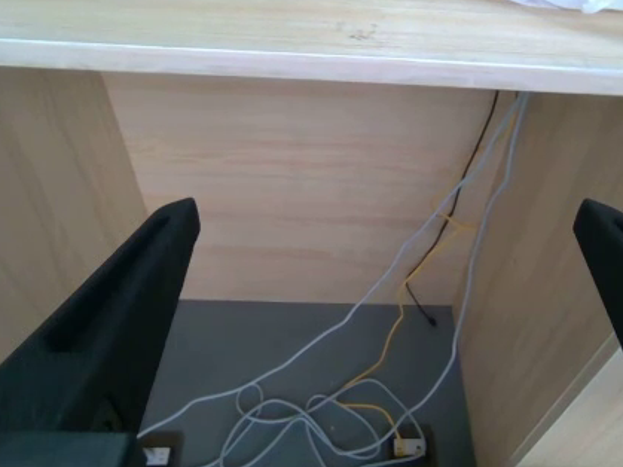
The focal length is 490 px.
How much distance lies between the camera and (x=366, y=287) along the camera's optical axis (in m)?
1.325

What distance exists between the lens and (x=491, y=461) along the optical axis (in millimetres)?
1011

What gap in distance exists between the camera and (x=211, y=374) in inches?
49.40

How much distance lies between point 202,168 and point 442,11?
0.759 m

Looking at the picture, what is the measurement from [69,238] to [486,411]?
861 millimetres

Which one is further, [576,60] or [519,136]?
[519,136]

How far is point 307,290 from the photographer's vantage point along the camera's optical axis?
1350mm

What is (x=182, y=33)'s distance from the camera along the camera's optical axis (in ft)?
1.120

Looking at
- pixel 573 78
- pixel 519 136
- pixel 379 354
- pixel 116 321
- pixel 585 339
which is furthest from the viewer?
pixel 379 354

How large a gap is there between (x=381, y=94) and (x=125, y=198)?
55.0cm

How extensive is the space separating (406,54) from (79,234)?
2.377 feet

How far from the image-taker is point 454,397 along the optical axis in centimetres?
119.4

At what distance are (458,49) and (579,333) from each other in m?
0.508

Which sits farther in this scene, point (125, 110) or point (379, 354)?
point (379, 354)

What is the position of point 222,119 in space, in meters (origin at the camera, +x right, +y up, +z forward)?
(-0.165, 0.216, 0.979)

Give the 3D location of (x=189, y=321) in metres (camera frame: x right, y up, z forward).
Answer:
(-0.310, -0.229, 1.348)

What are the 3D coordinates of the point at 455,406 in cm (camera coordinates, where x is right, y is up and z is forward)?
(34.7, -41.3, 118.1)

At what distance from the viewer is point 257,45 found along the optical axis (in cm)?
32.7

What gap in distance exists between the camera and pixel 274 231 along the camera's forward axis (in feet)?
3.906

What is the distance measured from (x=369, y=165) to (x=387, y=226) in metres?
0.183

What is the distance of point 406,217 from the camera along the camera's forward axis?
3.703 feet

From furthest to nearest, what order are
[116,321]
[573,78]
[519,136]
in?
[519,136]
[573,78]
[116,321]

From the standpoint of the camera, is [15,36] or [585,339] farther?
[585,339]
